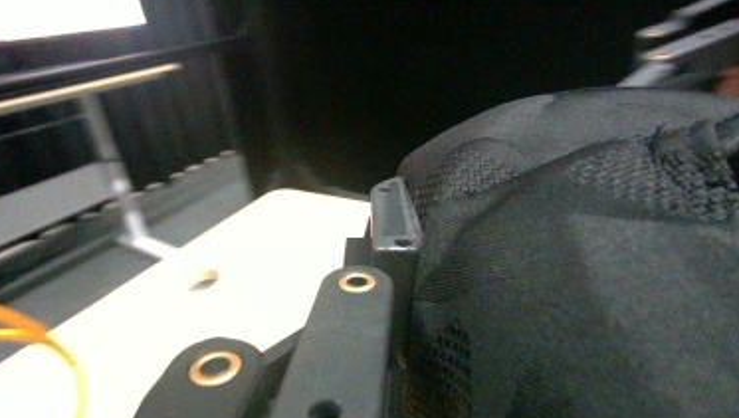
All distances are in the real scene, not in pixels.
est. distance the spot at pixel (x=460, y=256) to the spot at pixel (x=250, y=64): 61.7 inches
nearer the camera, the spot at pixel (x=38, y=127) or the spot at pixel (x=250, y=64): the spot at pixel (x=250, y=64)
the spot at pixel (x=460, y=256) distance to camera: 3.0 inches
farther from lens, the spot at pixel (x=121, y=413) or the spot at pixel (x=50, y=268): the spot at pixel (x=50, y=268)
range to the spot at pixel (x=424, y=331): 3.1 inches
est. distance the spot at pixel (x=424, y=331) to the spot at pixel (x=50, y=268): 86.7 inches
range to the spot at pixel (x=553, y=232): 2.7 inches
